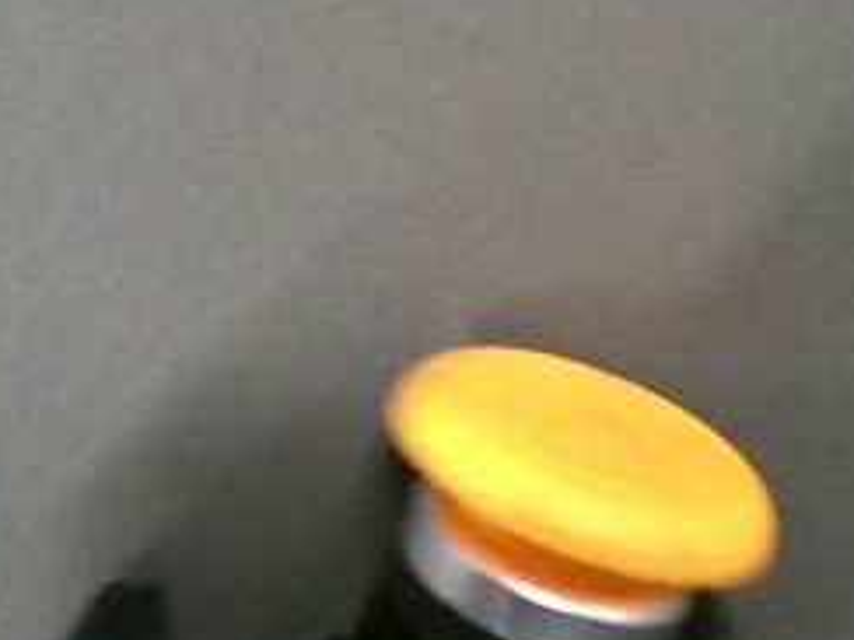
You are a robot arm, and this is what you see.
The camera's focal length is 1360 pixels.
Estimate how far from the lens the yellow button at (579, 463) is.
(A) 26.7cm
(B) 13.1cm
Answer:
(B) 13.1cm
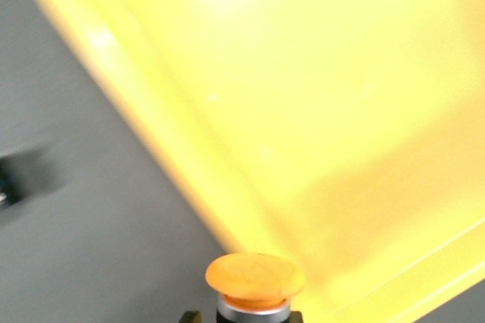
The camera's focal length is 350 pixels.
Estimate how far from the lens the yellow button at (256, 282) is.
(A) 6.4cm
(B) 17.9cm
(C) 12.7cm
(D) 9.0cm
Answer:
(C) 12.7cm
